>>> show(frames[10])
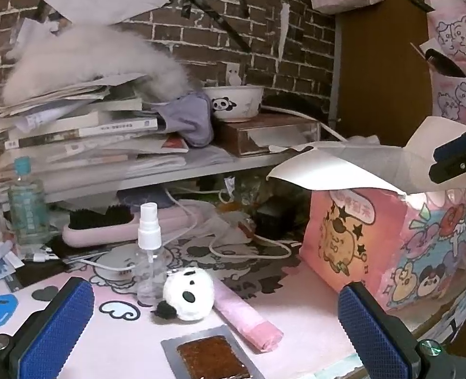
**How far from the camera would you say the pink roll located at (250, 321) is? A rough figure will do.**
It's about 235mm away.

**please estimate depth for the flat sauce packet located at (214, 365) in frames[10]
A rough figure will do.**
That's 195mm.

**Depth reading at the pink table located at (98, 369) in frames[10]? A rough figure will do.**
I'd say 173mm.

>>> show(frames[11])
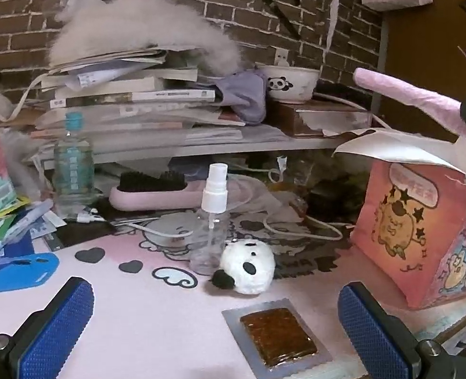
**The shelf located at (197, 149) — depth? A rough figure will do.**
Somewhere near 393mm.

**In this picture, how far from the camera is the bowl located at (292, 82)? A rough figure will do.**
Maybe 465mm.

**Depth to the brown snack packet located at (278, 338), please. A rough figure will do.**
190mm or so.

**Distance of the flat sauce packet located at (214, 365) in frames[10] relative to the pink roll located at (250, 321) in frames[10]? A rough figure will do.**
Best guess: 53mm.

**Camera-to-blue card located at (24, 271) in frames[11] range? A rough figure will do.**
The depth is 199mm.

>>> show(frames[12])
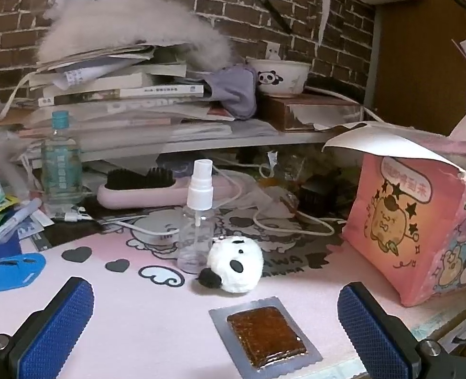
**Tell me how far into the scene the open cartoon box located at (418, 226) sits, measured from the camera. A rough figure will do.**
I'd say 233mm.

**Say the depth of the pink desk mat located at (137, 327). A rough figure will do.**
Somewhere near 181mm.

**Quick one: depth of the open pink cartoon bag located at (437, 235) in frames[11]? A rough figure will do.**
Estimated at 219mm.

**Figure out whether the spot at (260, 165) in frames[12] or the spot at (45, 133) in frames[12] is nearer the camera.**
The spot at (45, 133) in frames[12] is closer.

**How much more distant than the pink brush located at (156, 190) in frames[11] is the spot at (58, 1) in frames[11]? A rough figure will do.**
My estimate is 81mm.

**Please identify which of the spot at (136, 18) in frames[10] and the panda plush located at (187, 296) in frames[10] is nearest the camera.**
It looks like the panda plush located at (187, 296) in frames[10] is nearer.

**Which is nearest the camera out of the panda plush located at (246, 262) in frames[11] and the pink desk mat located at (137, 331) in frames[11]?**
That's the pink desk mat.

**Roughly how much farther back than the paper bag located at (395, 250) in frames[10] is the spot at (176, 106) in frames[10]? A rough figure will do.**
My estimate is 258mm.

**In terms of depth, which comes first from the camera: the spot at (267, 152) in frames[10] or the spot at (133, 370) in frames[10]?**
I'd say the spot at (133, 370) in frames[10].

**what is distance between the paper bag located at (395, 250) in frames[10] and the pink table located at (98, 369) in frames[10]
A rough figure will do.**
Looks like 255mm.

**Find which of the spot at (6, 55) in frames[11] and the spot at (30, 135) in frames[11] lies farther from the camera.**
The spot at (6, 55) in frames[11], by depth.

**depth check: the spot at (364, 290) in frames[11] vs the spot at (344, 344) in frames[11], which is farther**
Probably the spot at (344, 344) in frames[11].

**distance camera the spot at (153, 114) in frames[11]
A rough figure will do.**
The spot at (153, 114) in frames[11] sits about 396mm away.

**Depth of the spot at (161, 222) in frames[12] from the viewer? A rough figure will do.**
The spot at (161, 222) in frames[12] sits about 324mm away.

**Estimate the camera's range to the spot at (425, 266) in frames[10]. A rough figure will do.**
It's roughly 232mm from the lens.

